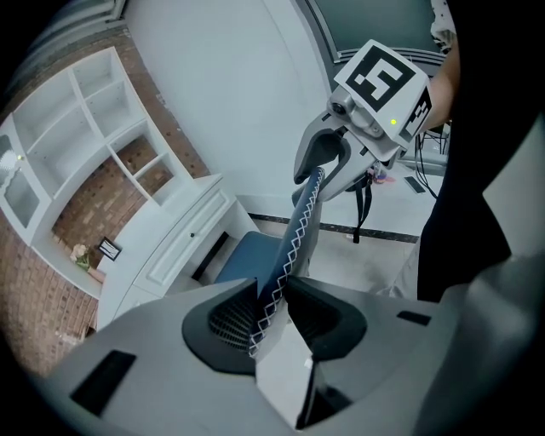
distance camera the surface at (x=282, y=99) Around 460 millimetres.
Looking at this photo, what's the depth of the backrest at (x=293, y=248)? Around 120 millimetres.
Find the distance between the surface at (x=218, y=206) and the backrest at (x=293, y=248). Around 559 millimetres.
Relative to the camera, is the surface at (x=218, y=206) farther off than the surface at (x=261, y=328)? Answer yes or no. Yes.
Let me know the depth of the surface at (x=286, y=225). Around 1201 millimetres.
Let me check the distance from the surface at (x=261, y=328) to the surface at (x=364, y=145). Around 195 millimetres.
